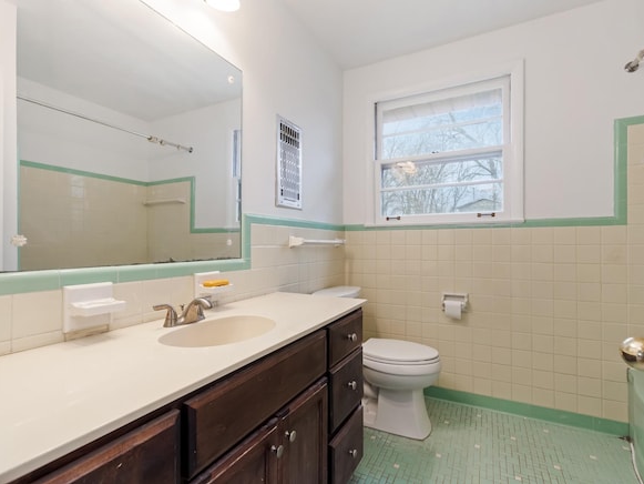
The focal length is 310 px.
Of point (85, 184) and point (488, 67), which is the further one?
point (488, 67)

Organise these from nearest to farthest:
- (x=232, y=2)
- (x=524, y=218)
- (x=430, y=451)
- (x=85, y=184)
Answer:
(x=85, y=184)
(x=232, y=2)
(x=430, y=451)
(x=524, y=218)

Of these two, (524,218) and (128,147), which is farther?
(524,218)

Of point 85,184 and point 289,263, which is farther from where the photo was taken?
point 289,263

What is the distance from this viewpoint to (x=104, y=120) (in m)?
1.01

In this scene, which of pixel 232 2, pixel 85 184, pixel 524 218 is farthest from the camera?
pixel 524 218

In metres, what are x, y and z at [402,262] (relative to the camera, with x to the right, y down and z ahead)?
(0.59, 0.15, 2.28)

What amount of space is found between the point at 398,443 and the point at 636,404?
1.15m

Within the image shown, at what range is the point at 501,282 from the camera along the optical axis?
202 centimetres

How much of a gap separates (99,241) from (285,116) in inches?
47.2

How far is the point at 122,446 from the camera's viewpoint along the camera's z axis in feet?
1.58

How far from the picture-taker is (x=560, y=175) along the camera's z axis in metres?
1.89

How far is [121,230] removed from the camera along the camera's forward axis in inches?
40.7

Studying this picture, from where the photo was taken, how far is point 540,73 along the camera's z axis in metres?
1.93

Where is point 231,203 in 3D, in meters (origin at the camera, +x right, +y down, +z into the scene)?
(-0.43, -0.18, 1.44)

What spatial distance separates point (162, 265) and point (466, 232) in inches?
72.4

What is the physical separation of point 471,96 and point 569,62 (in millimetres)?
525

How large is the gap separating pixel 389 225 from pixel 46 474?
7.05ft

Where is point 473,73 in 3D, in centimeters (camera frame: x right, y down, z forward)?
(101, -112, 210)

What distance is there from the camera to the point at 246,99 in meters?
1.51

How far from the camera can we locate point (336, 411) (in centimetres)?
117

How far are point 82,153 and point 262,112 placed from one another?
88 centimetres

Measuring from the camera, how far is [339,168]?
2.44 meters
